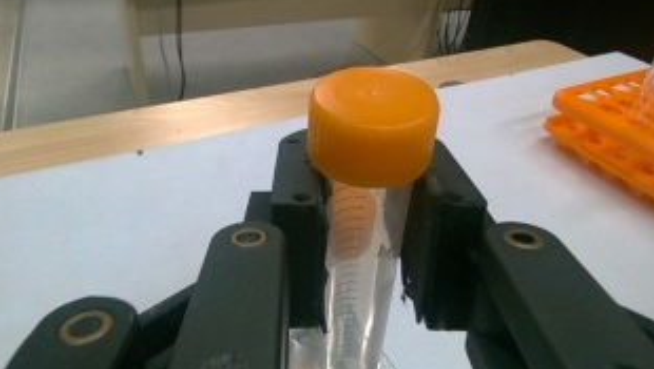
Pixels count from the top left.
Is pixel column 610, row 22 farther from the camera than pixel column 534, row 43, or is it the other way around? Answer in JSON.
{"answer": "pixel column 610, row 22"}
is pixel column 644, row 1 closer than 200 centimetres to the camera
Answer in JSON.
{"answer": true}
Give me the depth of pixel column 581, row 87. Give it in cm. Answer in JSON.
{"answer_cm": 37.9}
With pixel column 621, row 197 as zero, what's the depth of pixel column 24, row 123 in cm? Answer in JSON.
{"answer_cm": 120.1}
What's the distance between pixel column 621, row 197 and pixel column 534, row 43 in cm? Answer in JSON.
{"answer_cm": 38.2}
